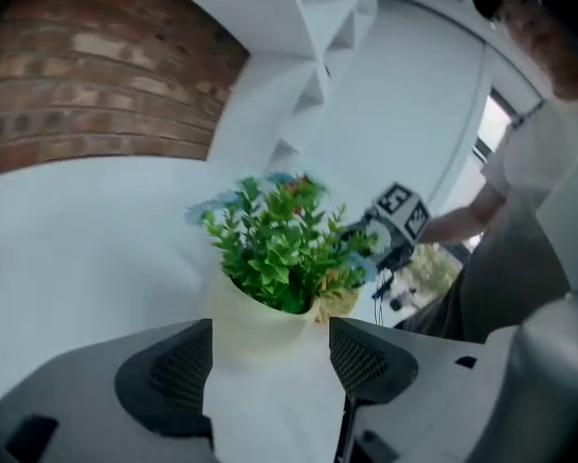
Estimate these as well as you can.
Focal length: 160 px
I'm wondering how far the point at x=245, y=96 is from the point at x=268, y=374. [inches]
26.0
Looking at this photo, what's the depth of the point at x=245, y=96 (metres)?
0.416
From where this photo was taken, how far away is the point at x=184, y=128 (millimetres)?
428
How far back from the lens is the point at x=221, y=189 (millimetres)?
518
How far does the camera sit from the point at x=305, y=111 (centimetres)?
61.3
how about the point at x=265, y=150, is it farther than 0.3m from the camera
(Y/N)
Y
